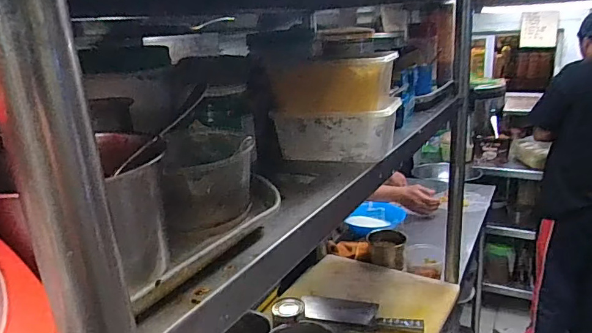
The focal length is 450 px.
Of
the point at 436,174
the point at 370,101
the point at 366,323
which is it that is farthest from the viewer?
the point at 436,174

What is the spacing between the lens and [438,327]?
1.041 meters

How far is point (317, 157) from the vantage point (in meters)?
0.635

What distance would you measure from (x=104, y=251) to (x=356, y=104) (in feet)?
1.351

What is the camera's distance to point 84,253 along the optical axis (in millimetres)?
225

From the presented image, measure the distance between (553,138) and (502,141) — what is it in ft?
0.811

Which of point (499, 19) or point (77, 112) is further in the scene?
point (499, 19)

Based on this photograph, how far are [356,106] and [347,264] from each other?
32.07 inches

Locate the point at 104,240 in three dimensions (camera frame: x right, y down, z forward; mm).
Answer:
(-97, 37, 230)

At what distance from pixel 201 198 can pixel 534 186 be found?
2.497m

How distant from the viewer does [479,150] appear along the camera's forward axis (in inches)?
88.19

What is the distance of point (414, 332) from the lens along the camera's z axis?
0.985m

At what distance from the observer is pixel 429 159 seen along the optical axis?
241.1 centimetres

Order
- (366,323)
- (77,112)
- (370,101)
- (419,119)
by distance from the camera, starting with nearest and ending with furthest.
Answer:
(77,112), (370,101), (419,119), (366,323)

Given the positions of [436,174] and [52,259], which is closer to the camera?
[52,259]

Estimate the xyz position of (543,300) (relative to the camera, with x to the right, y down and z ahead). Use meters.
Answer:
(1.104, 0.599, 2.025)

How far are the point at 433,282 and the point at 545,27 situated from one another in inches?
72.62

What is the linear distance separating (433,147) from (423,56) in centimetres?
155.1

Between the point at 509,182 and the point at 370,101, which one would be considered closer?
the point at 370,101

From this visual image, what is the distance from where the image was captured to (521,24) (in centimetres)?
240.3

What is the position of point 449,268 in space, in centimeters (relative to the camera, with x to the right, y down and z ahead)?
(40.2, 26.6, 118.7)

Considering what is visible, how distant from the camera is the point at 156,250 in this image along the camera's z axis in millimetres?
348

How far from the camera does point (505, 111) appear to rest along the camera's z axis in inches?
94.27
